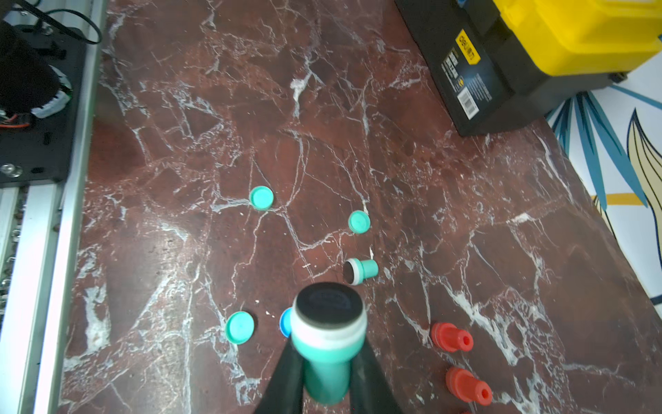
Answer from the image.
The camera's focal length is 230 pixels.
Does the green stamp at (328,336) sit beyond the 5 inches mark from the camera?
Answer: no
Can you tell how far the point at (566,369) is from the camera? No need to be exact.
Answer: around 11 inches
Which is further off, the point at (240,382) or the point at (336,325)?
Answer: the point at (240,382)
Compared with the point at (407,323), is the point at (423,97) farther from the camera?
Answer: yes
Give me the depth of the point at (147,316). No need to be exact.
Answer: around 9 inches
